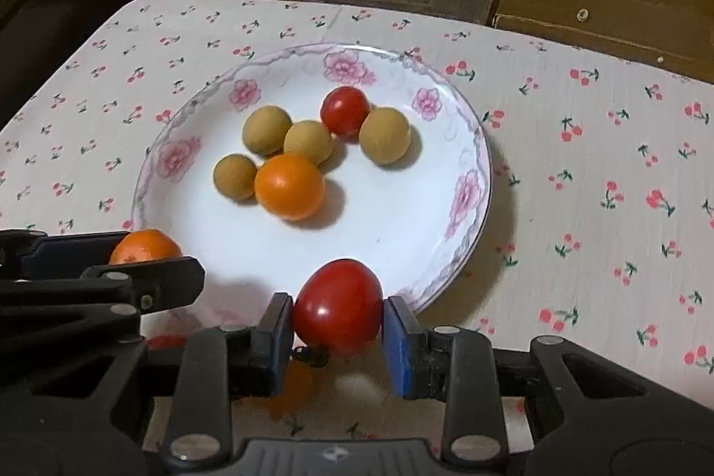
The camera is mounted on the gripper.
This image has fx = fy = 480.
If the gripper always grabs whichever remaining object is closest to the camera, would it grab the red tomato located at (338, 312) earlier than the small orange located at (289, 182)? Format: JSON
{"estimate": "yes"}
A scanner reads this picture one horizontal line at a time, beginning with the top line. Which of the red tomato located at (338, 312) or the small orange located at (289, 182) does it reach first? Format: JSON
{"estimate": "the small orange"}
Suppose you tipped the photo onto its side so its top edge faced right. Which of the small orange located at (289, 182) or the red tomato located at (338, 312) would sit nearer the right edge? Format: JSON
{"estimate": "the small orange"}
